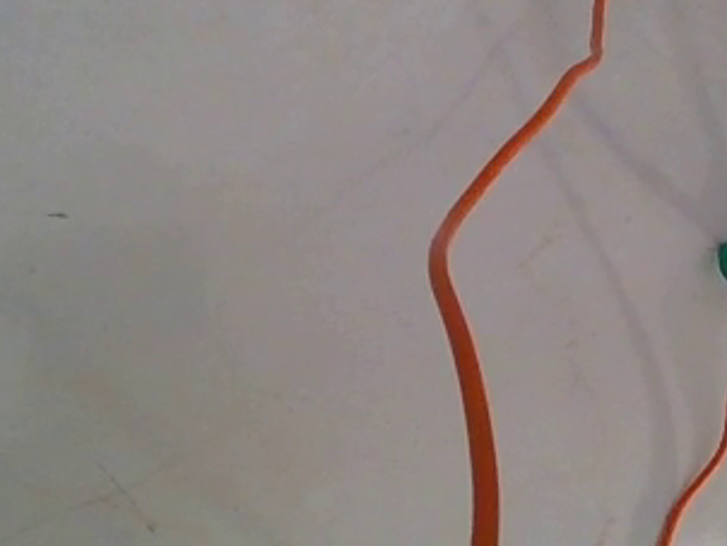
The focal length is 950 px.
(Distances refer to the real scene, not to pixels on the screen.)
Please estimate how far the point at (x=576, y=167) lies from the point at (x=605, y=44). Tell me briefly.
0.025 m or so.
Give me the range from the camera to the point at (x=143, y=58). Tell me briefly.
0.160 m.
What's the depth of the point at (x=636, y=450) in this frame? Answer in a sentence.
Its depth is about 0.182 m.
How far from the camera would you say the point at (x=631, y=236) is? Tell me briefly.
Somewhere near 0.182 m.
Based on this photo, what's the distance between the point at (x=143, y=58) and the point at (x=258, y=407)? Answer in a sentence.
The distance is about 0.061 m.
